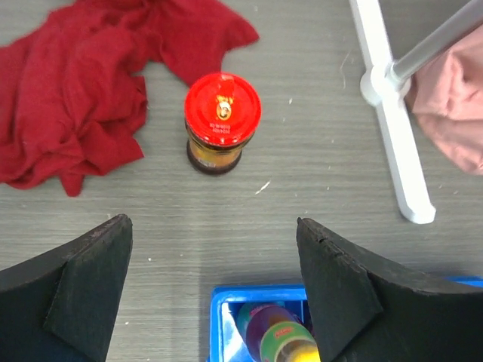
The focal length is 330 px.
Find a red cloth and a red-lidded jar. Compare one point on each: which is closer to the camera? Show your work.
Red cloth: at (69, 92), depth ~ 34.6 cm
Red-lidded jar: at (222, 107), depth ~ 27.5 cm
Comparison: 27.5 < 34.6
Closer: red-lidded jar
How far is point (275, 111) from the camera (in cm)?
42.7
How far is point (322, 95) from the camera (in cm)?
43.7
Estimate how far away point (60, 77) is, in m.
0.357
